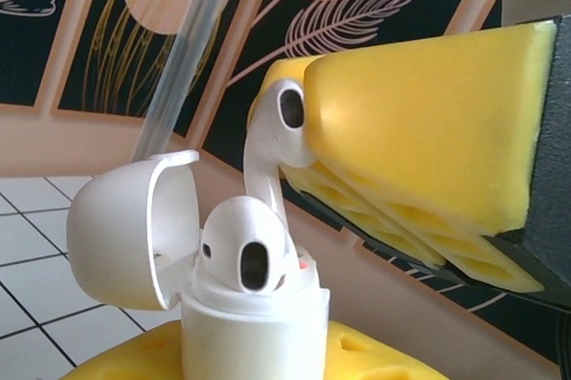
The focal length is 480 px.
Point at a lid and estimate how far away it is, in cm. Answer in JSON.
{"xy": [133, 218], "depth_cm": 7.5}
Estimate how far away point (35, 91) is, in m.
0.709
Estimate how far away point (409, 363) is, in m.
0.072
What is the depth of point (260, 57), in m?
0.844
